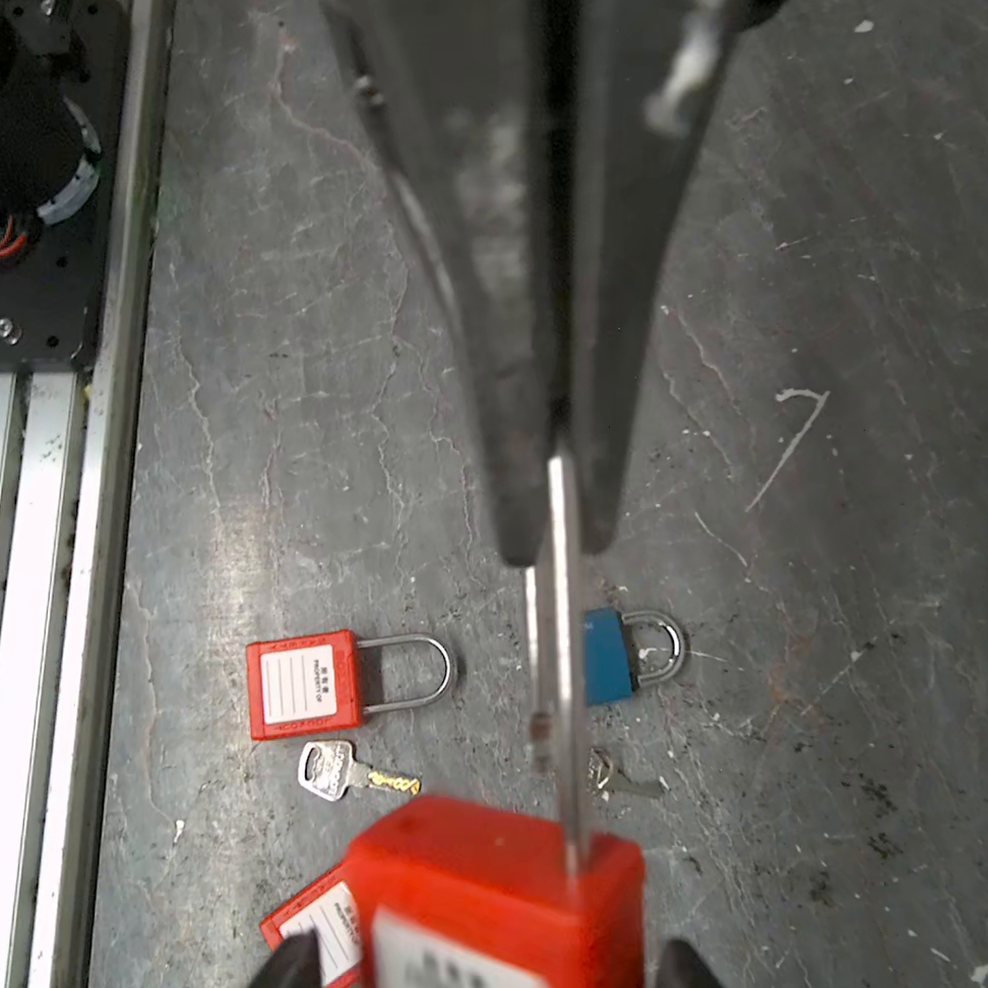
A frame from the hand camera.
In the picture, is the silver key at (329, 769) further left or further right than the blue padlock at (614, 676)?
left
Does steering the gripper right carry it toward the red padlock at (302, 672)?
nope
